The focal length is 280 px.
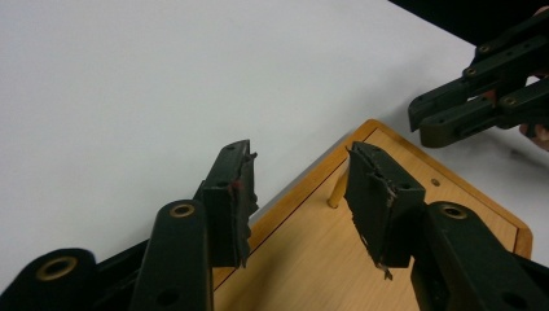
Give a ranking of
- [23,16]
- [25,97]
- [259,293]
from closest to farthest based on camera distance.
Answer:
[259,293] < [25,97] < [23,16]

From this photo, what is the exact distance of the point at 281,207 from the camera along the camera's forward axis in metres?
0.154

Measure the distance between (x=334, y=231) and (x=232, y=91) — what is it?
131mm

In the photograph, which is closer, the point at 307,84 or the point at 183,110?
the point at 183,110

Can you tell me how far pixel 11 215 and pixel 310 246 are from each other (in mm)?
142

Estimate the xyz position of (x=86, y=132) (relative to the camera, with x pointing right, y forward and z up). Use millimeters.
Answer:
(-112, 166, 14)

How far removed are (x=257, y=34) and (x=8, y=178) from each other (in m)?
0.228

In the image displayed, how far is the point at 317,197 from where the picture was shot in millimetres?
163

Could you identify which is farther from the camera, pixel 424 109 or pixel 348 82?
pixel 348 82

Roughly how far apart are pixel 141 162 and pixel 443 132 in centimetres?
18.1

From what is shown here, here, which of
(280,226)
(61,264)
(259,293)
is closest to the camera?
(61,264)

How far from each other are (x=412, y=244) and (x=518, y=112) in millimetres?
141

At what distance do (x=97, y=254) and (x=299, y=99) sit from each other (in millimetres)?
172

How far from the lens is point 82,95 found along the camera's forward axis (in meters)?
0.183

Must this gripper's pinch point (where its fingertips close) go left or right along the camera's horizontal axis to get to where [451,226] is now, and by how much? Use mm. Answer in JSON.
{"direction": "right", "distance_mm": 31}

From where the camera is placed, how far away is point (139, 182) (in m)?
0.154

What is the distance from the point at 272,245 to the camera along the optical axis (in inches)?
5.47

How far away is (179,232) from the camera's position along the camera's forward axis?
62 millimetres

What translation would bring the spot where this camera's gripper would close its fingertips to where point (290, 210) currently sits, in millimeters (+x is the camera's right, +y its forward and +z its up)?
(-1, 41, -23)

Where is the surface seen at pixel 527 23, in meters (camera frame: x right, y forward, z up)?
(0.164, 0.182, 0.086)

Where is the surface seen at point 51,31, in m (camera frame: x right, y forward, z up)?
(-0.174, 0.217, 0.096)

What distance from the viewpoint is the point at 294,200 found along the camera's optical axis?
0.522ft

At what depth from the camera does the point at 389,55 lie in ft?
1.055

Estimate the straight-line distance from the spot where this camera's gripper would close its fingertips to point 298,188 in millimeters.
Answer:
52

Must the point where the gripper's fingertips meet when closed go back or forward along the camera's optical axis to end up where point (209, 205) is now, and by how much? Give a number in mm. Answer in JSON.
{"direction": "back", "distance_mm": 41}

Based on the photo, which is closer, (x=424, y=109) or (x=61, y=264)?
(x=61, y=264)

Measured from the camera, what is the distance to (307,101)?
0.761 ft
